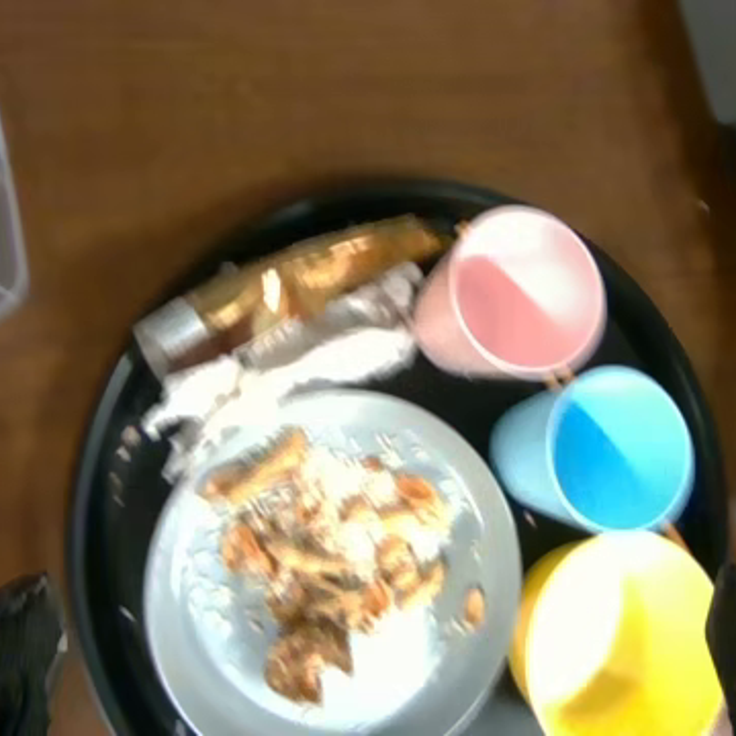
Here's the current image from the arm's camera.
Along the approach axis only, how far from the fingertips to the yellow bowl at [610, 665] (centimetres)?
19.5
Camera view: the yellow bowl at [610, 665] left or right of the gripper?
right
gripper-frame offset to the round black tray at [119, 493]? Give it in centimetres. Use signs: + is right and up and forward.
(-12.9, -11.9, 18.5)
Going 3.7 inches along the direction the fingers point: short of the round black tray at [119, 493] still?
yes
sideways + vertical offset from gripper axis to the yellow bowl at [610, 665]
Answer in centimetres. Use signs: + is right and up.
(12.5, -24.6)
